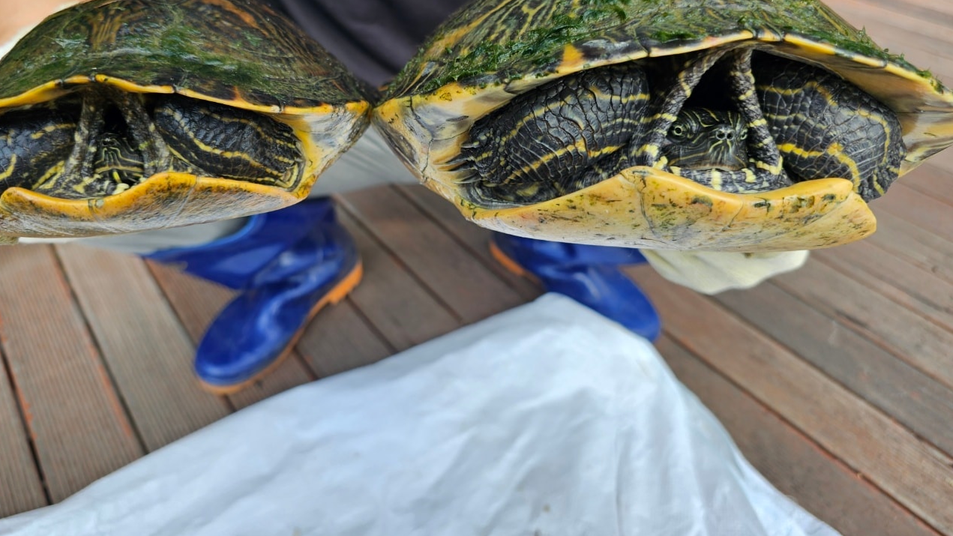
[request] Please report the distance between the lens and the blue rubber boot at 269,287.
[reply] about 77.9 cm
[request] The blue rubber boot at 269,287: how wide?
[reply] about 12.4 cm
